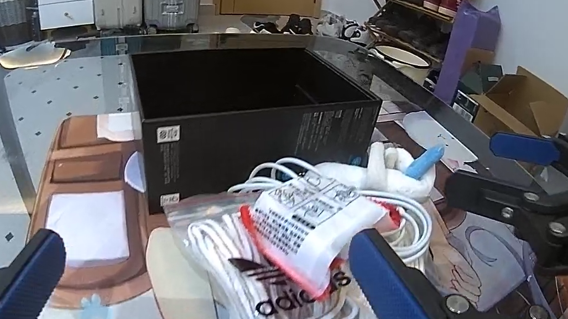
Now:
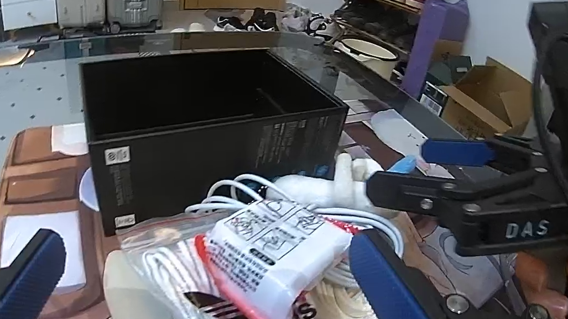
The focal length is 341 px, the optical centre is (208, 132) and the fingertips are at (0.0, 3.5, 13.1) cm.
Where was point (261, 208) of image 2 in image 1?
[302, 182]
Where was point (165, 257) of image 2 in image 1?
[210, 228]
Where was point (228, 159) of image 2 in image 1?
[269, 143]
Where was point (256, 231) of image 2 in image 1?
[298, 201]
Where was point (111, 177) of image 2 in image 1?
[161, 155]
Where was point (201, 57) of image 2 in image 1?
[242, 52]
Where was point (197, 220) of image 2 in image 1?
[239, 198]
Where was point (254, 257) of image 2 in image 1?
[296, 222]
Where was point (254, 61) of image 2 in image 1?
[293, 58]
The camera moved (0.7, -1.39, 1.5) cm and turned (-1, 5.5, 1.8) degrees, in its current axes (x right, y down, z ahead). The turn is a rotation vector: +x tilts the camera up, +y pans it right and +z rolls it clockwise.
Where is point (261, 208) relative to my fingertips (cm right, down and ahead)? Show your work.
Same point in image 1: (302, 182)
Lens distortion: small
Corrected for the turn = (302, 182) rotated by (1, -5.5, -1.8) degrees = (269, 173)
Parallax in y = 173 - 208 = -35 px
Pixels from centre = 173 - 132 = 41 px
Depth = (focal length × move down - pixels from centre × move ahead) / parallax = (341 × (-1.39) - 41 × 1.5) / (-35) = (-473.99 - 61.5) / (-35) = -535.49 / (-35) = 15.3 cm
Right of the camera = (x - centre x) × depth / focal length = (261 - 208) × 15.3 / 341 = 2.4 cm
Down from the camera = (y - centre y) × depth / focal length = (208 - 132) × 15.3 / 341 = 3.4 cm
Offset = (right, down, depth) - fingertips = (2.4, 3.4, 15.3) - (0.0, 3.5, 13.1) = (2.4, -0.1, 2.2) cm
Would closing now pinch that exact spot? no
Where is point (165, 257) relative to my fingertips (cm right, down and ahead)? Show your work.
Same point in image 1: (210, 228)
Lens distortion: too large to triangulate
Depth by eye ≈ 15.4 cm
Right of the camera ≈ -2.1 cm
Down from the camera ≈ 6.0 cm
Offset = (right, down, depth) - fingertips = (-2.1, 6.0, 15.4) - (0.0, 3.5, 13.1) = (-2.1, 2.5, 2.3) cm
Would closing now pinch that exact spot? no
